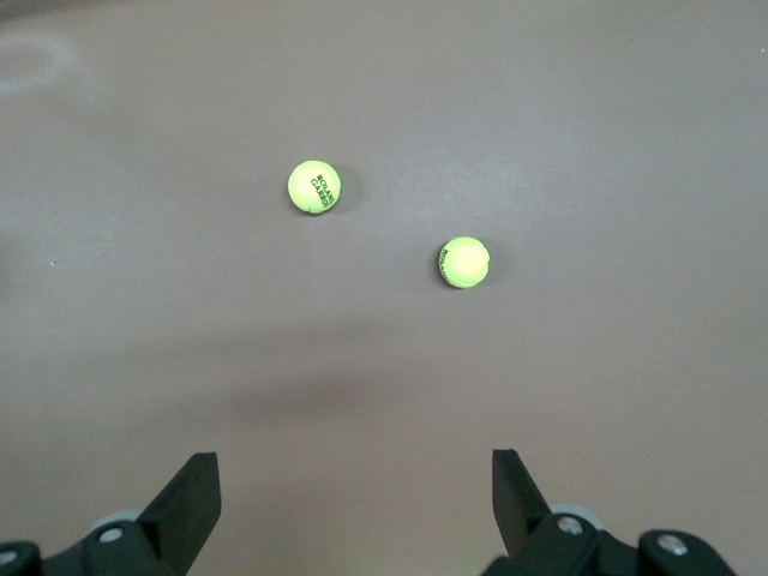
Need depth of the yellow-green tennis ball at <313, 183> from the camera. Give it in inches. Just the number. 23.3
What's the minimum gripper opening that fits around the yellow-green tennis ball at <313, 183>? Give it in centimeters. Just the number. 6.7
